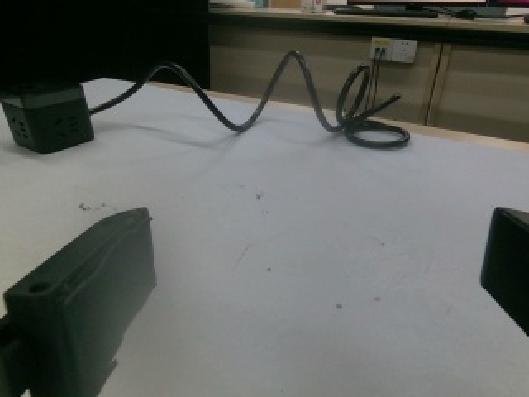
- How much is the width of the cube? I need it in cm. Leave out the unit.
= 7.5
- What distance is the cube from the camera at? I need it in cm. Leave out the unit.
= 33.5
